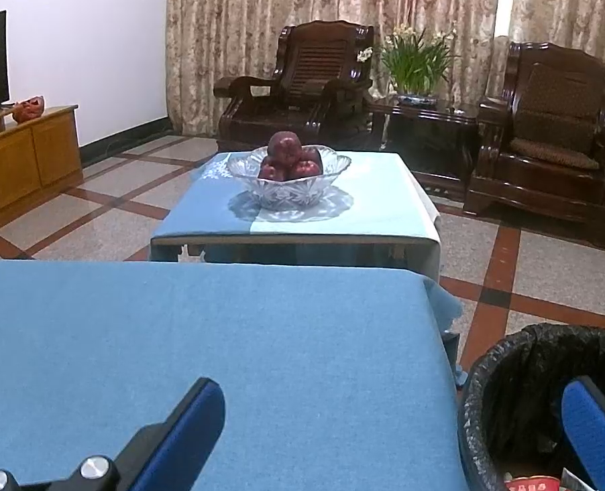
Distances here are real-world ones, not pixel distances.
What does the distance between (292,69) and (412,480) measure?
2.956m

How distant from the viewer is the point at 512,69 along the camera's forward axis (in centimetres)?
217.6

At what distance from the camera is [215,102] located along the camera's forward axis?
3.630 metres

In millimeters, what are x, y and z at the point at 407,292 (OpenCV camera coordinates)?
(158, 71, 607)

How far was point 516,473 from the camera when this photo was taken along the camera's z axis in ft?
1.550

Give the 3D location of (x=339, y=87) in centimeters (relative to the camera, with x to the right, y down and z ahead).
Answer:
(19.7, -97.9, 242.3)

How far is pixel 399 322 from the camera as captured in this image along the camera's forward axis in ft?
1.783

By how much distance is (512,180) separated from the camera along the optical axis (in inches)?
73.64

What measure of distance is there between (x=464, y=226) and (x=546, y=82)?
3.765 feet

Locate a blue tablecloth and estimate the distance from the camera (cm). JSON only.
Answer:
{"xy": [281, 411], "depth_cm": 42.2}

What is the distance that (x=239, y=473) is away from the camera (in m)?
0.353

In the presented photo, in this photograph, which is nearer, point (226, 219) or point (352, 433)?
point (352, 433)

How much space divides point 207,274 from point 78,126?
3.180 metres

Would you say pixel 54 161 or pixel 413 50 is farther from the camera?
pixel 54 161

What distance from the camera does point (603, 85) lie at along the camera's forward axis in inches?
74.14

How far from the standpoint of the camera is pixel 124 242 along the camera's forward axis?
192.1 centimetres

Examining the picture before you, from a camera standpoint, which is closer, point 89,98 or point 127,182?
point 127,182

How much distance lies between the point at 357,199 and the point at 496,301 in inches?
31.36
